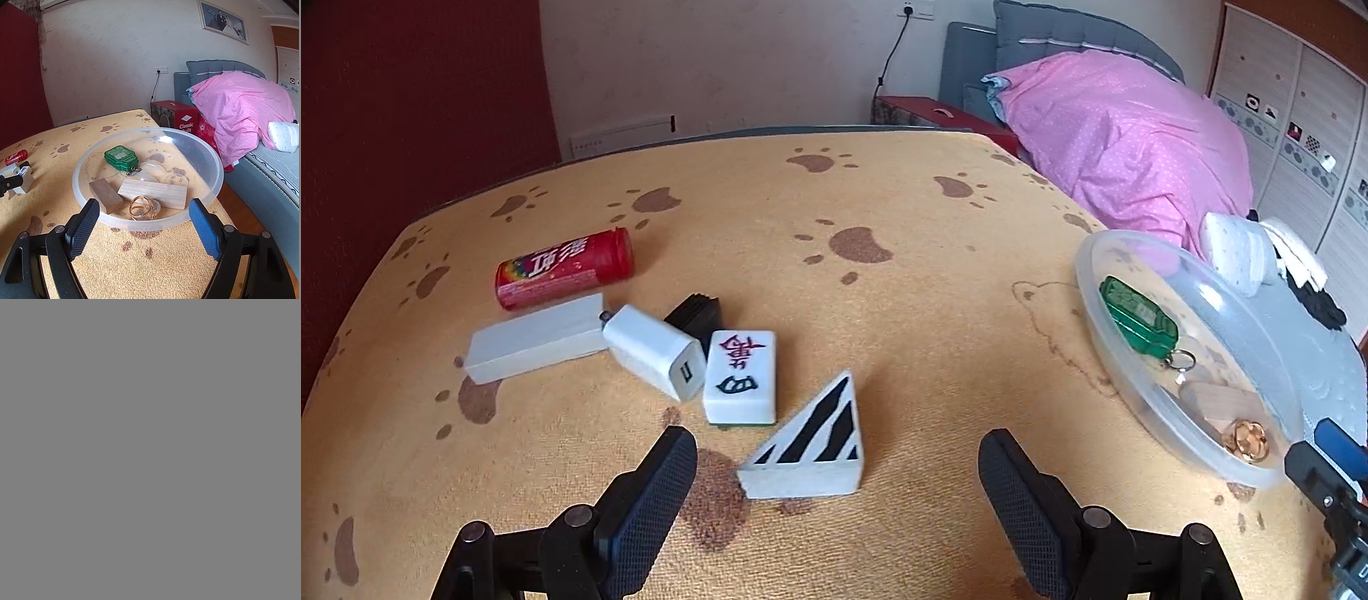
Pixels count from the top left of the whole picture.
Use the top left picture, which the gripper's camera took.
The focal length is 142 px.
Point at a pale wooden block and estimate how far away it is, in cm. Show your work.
Pixel: (153, 192)
Opposite edges: (119, 188), (186, 198)
Size in pixels = sqrt((186 - 119)^2 + (198 - 188)^2) = 68 px
Actual size: about 8.9 cm
Distance from the camera = focal length * actual size / size in pixels = 142 * 8.9 / 68 = 18.6 cm
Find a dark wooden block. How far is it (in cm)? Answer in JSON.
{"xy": [105, 194], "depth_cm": 18.2}
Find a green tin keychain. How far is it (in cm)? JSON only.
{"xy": [121, 157], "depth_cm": 24.1}
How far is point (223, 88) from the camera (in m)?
0.99
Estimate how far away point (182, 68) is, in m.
1.46
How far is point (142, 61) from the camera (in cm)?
133.6
